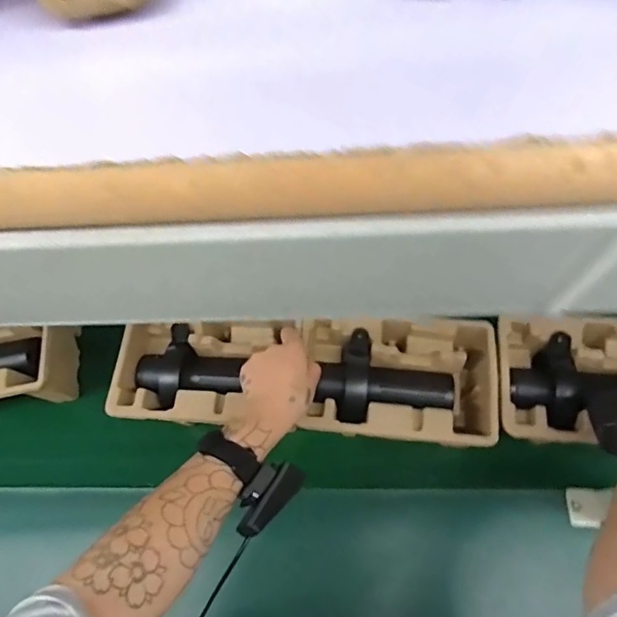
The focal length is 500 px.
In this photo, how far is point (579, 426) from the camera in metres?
0.549

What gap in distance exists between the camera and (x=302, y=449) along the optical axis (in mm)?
655

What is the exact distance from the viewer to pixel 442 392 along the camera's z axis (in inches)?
23.48

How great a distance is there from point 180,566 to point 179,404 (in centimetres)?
23.2

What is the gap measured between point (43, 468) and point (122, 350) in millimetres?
246

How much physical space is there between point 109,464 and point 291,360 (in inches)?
14.94

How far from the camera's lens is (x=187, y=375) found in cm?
61.9

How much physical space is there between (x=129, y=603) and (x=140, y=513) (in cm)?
6.1

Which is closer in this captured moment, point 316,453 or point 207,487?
point 207,487

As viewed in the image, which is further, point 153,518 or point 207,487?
point 207,487

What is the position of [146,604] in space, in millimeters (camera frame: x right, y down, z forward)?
(-115, 209, 353)

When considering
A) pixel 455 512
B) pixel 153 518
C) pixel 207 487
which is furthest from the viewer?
pixel 455 512

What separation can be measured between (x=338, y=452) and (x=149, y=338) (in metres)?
0.290

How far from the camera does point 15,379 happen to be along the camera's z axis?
624mm

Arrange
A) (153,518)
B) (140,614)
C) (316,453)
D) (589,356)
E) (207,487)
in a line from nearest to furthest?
(140,614)
(153,518)
(207,487)
(589,356)
(316,453)

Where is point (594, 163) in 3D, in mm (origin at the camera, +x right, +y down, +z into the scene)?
(43, -22, 76)

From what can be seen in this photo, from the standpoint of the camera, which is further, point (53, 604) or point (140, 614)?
point (140, 614)

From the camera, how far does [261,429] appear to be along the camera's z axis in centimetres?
47.1

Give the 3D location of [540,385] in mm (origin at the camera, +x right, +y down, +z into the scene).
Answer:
(278, 93, 600)

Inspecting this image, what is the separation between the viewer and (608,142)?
0.242 ft

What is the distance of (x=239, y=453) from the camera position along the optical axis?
1.471 ft

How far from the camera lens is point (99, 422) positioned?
0.729 m

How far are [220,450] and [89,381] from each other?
36.9cm
